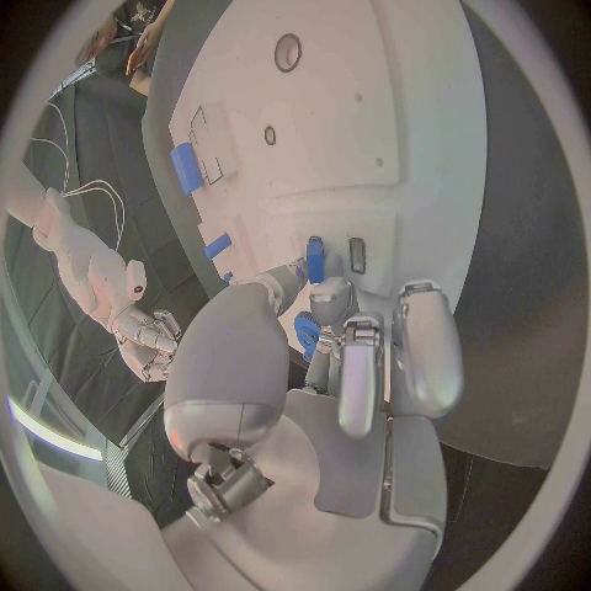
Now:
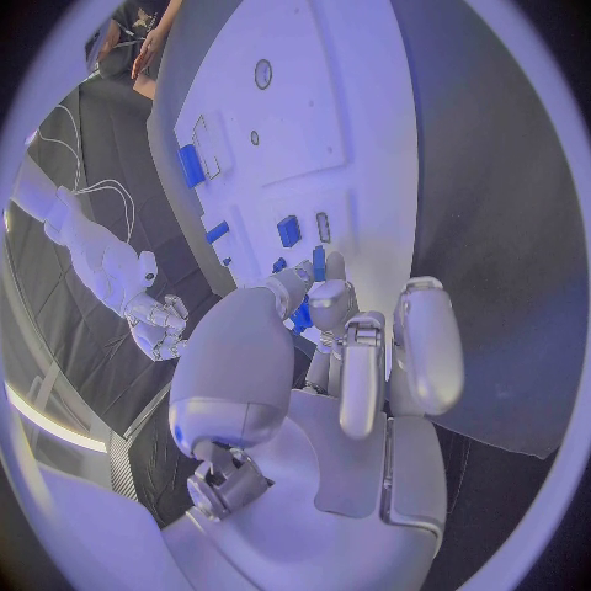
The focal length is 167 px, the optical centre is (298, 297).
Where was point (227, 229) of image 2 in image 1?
[229, 243]
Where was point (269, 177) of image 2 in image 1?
[287, 187]
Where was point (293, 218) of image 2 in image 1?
[317, 240]
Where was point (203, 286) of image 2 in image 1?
[200, 294]
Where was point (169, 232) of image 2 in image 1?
[164, 236]
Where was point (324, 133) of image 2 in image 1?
[373, 139]
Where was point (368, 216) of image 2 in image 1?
[415, 248]
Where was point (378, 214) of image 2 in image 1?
[427, 248]
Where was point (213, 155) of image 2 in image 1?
[214, 156]
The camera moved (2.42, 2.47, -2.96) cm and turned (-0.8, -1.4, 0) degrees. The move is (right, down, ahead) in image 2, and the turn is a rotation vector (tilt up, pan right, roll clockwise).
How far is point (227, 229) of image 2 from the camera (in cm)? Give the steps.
Same point in image 1: (229, 243)
Lens distortion: too large to triangulate
Depth by eye ≈ 25.7 cm
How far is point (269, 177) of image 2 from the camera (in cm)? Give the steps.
Same point in image 1: (287, 187)
Lens distortion: too large to triangulate
Depth by eye ≈ 15.6 cm
